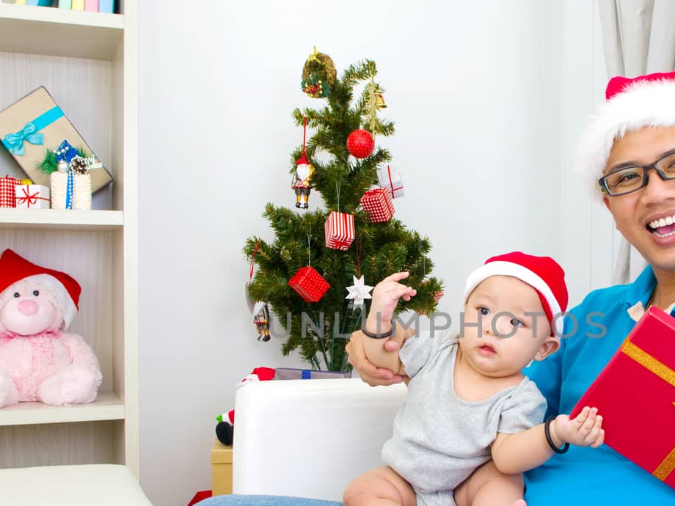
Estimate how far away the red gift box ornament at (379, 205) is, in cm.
260.0
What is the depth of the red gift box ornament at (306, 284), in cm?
252.7
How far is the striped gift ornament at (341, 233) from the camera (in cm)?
253.7
